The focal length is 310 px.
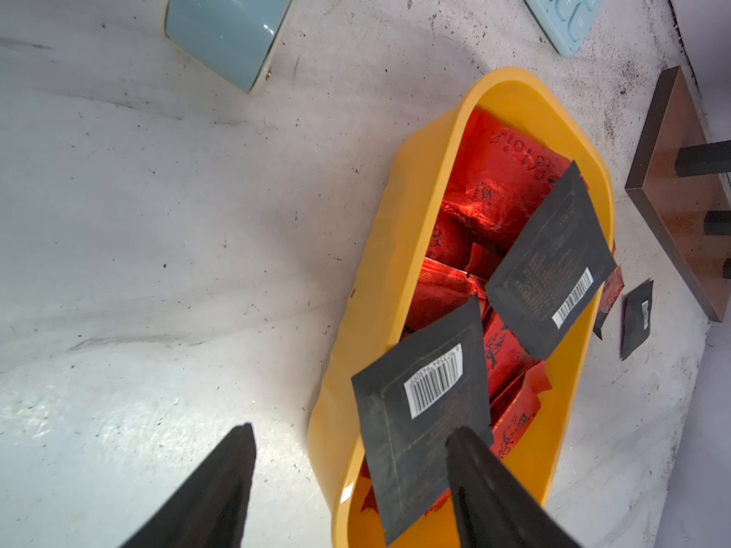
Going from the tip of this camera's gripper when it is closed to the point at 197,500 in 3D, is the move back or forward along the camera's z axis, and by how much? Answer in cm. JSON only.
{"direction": "back", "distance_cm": 3.2}

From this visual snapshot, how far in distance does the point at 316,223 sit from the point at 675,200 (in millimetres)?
492

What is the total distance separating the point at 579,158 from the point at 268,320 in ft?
0.684

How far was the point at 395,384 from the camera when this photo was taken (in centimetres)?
12.5

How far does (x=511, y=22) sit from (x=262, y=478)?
1.124 feet

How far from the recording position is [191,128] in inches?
5.39

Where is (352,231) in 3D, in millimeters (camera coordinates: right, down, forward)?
(-9, -24, 185)

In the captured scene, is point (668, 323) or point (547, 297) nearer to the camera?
point (547, 297)

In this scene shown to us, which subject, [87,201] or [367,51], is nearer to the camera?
[87,201]

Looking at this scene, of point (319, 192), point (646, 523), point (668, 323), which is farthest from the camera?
point (646, 523)

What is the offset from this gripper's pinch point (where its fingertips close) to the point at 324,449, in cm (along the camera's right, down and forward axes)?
(-1.7, 3.0, 5.4)

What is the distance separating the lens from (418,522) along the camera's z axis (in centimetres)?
18.6

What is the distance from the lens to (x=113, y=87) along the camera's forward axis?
4.78 inches

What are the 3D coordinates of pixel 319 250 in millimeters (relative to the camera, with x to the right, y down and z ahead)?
(-27, -13, 176)

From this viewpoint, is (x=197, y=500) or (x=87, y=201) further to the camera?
(x=87, y=201)

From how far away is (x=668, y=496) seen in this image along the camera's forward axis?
593 millimetres

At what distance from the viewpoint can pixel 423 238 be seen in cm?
12.8

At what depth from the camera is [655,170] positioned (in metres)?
0.365

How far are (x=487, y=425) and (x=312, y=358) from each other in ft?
0.344

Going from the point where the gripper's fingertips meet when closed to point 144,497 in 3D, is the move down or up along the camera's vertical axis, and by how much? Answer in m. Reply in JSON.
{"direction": "down", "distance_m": 0.050}

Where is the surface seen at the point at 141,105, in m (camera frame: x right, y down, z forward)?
(-0.095, -0.067, 0.127)

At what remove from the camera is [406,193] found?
0.154 m

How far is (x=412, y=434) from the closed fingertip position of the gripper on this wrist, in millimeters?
47

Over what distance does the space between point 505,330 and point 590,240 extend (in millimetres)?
71

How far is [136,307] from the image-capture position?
0.133m

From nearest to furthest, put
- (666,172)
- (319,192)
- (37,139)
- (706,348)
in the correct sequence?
(37,139) < (319,192) < (666,172) < (706,348)

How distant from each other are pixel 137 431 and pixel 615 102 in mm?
481
